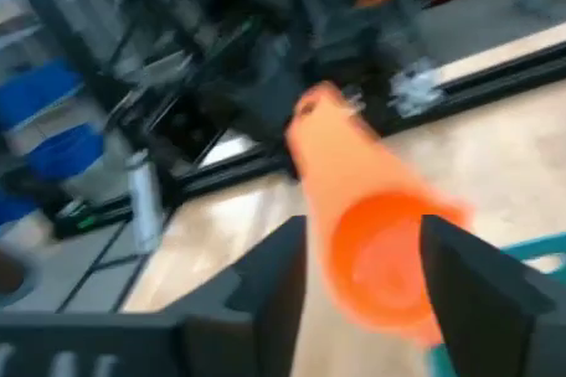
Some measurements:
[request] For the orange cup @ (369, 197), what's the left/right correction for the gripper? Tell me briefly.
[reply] 0.8 cm to the right or so.
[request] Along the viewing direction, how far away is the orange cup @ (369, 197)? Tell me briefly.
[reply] Looks like 16.3 cm.
